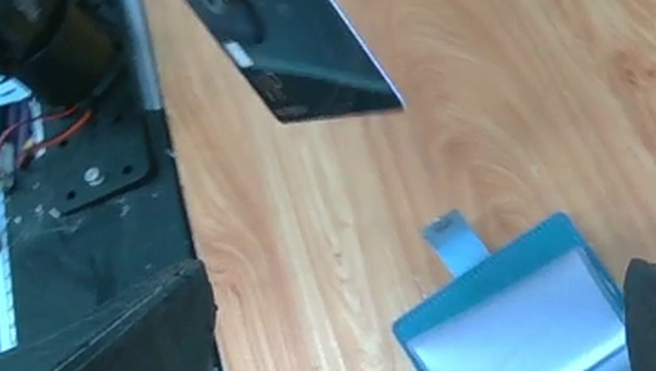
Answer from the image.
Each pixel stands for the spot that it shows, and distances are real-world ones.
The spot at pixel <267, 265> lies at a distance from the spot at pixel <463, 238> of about 123 millimetres.
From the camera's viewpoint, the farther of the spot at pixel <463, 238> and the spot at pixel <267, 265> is the spot at pixel <267, 265>.
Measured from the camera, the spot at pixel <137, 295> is 130 millimetres away.
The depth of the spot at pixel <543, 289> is 366 millimetres.
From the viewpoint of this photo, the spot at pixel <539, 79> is 439 millimetres away.
